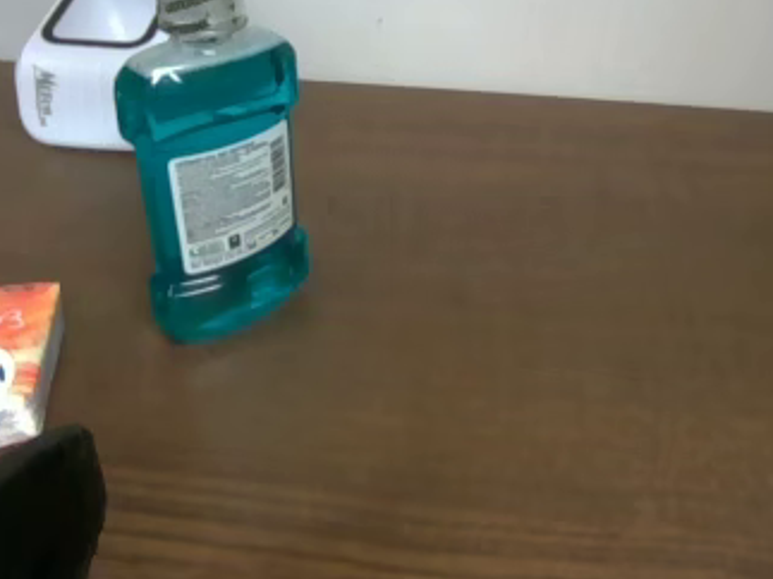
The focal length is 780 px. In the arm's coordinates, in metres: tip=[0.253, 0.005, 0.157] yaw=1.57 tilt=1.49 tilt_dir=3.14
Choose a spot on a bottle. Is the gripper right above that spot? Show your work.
Bottle: pixel (207, 89)
Going straight down, the gripper lands: below the picture
Error right in the picture ≈ -0.105 m
Error up in the picture ≈ 0.217 m
Picture right, in the arm's axes = (cos(yaw), sin(yaw)) = (cos(1.57), sin(1.57)) = (0.001, 1.000)
Picture up, in the arm's axes = (-sin(yaw), cos(yaw)) = (-1.000, 0.001)
Move = error right × picture right + error up × picture up = -0.105 × (0.001, 1.000) + 0.217 × (-1.000, 0.001) = (-0.217, -0.105) m
Goal = tip + move = (0.253, 0.005) + (-0.217, -0.105) = (0.036, -0.100) m
Distance to move = √((-0.217)² + (-0.105)²) = 0.241 m
Lined up (within 0.02 m)? 0.241 ≥ 0.02, so no
